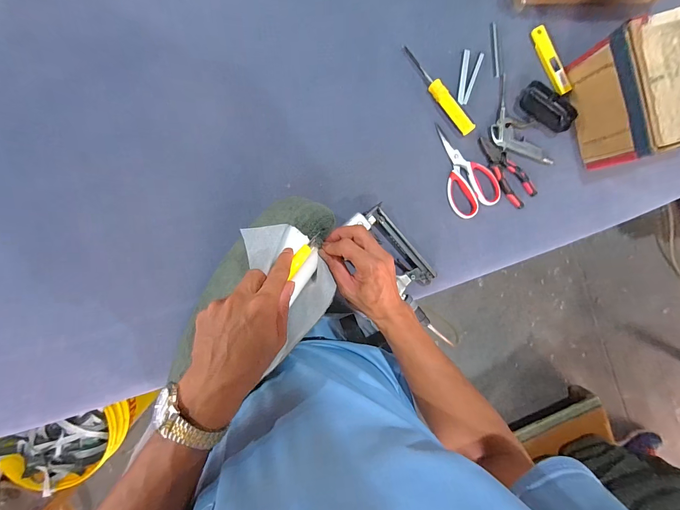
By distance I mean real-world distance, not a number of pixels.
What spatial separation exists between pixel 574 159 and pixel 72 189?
941 mm

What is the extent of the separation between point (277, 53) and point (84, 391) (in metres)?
0.690

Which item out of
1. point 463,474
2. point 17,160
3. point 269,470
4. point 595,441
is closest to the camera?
point 463,474

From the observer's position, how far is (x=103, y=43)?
1.699 ft

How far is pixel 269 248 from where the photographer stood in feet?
1.229

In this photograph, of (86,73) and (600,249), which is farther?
(600,249)

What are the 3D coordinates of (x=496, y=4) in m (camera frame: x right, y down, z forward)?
(0.303, -0.483, 0.581)

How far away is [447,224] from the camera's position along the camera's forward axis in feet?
1.958

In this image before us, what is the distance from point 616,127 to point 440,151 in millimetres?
304

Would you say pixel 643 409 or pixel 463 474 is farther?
pixel 643 409

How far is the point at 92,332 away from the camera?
21.08 inches

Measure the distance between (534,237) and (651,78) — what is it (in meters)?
0.300

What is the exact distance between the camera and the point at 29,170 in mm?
511

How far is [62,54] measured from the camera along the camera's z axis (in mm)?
505

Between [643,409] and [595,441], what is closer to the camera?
[595,441]

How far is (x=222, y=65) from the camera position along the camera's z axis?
544 mm

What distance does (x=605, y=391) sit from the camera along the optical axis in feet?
4.791

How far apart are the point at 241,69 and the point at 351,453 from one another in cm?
61.1

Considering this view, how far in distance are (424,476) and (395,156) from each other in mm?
505

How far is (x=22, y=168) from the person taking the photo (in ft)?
1.672

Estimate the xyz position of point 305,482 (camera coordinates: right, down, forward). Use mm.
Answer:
(-26, 172, 229)

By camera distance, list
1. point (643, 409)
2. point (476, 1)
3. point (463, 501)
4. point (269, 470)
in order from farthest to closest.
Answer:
point (643, 409) > point (476, 1) > point (269, 470) > point (463, 501)

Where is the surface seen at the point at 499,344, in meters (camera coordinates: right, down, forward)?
(0.751, 0.420, 1.418)
